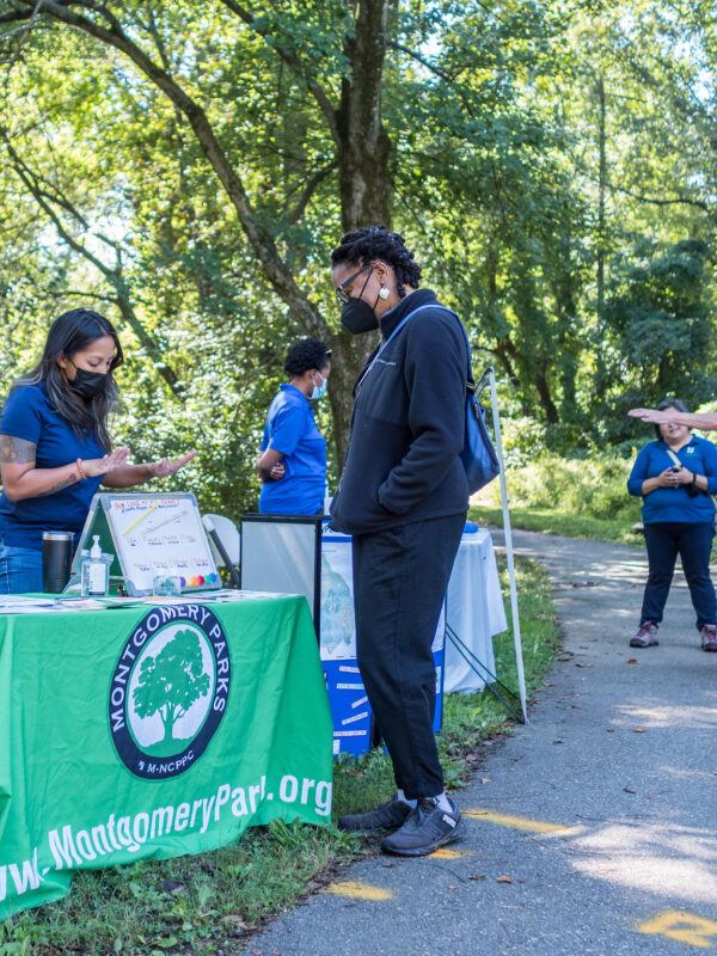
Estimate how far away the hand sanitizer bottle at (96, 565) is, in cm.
409.8
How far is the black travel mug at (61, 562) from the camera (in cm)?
439.1
